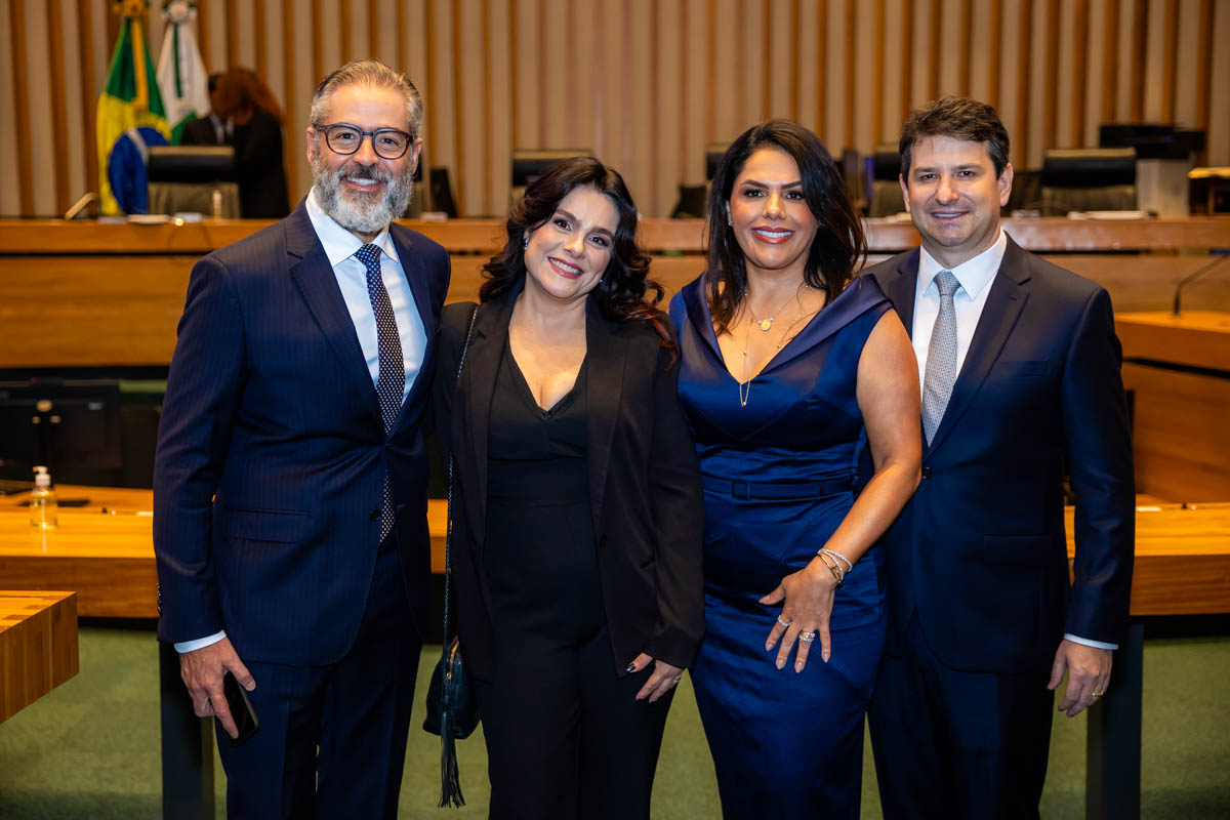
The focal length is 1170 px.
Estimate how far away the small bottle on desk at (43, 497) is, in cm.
277.3
